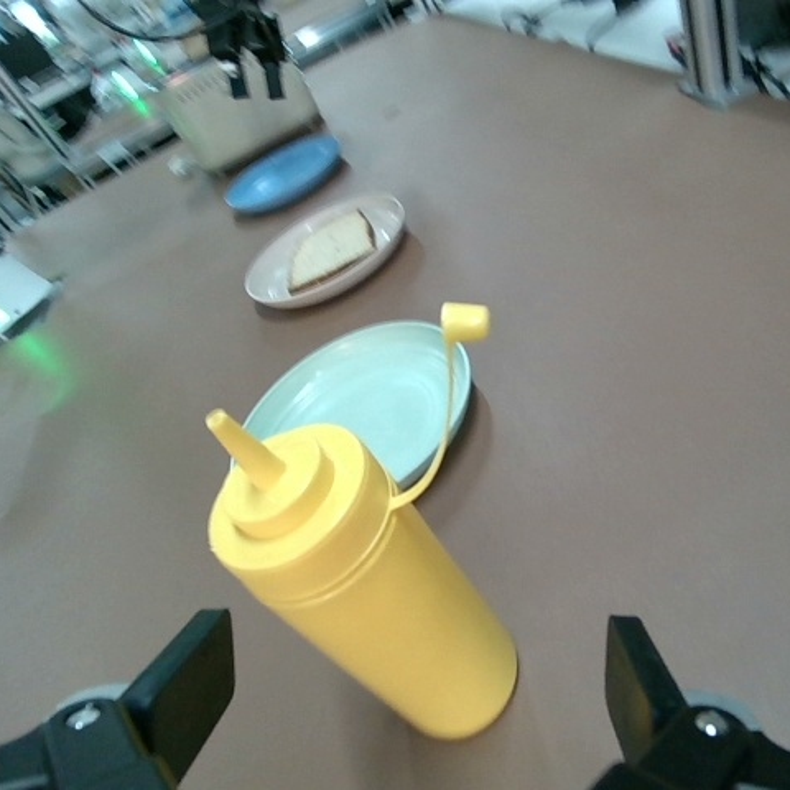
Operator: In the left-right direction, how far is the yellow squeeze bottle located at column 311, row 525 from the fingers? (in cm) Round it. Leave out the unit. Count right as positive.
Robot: -4
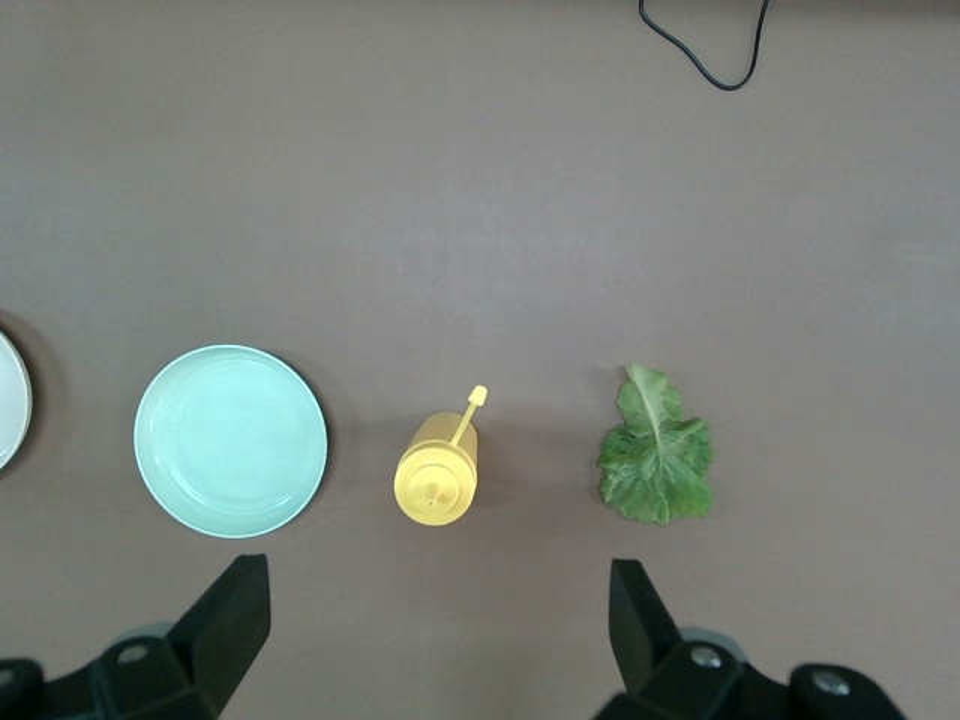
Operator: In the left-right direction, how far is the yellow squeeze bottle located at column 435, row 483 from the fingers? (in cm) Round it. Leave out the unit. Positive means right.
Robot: -2
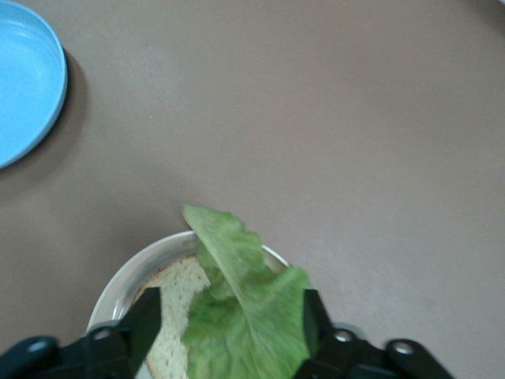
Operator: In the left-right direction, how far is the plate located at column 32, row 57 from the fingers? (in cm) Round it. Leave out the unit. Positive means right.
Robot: -22
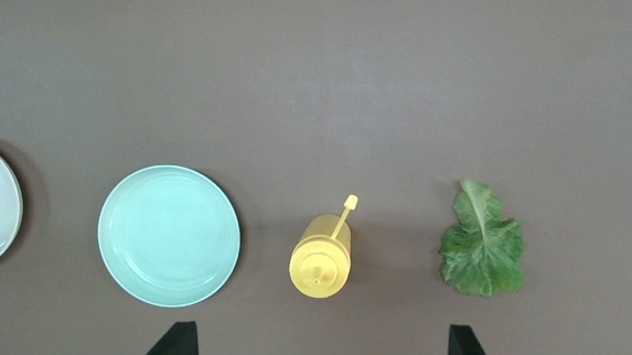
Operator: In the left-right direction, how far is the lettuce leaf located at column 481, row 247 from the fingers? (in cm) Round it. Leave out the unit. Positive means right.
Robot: 18
